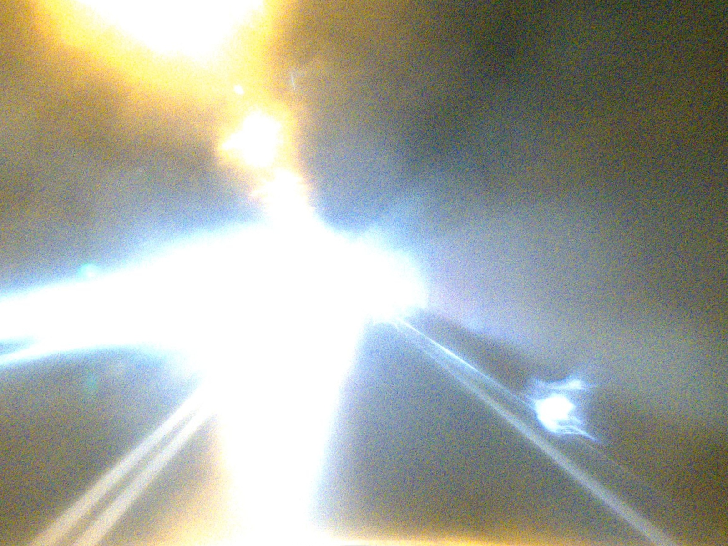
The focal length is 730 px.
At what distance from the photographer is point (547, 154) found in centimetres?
1200

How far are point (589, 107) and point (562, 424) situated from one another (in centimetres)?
472

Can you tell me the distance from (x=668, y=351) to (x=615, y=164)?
2.67m

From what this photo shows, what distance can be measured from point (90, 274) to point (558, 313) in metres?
14.6

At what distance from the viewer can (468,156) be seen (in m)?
17.4

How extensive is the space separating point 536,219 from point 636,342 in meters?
4.49

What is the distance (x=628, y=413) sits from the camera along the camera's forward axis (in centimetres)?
758

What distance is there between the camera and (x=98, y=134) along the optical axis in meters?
17.5

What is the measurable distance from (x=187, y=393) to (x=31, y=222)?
401 inches

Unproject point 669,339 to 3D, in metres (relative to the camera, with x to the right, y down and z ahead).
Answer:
(3.24, 0.67, 7.83)

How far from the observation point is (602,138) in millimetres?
9804

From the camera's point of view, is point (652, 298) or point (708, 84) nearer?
point (708, 84)

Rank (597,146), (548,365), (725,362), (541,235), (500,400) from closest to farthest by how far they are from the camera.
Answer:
1. (725,362)
2. (500,400)
3. (597,146)
4. (548,365)
5. (541,235)

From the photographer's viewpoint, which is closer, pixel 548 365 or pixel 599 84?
pixel 599 84

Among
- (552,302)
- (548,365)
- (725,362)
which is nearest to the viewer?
(725,362)

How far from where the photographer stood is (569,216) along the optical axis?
454 inches

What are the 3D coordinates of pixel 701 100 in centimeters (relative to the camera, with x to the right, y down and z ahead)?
(328, -160, 719)

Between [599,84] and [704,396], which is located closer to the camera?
[704,396]

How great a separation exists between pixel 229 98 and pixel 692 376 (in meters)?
10.7

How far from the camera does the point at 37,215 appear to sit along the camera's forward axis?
16573 millimetres

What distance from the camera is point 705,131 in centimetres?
724

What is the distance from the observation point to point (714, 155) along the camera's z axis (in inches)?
280

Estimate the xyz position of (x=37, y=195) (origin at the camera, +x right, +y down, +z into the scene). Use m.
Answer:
(-7.38, -1.67, 16.48)
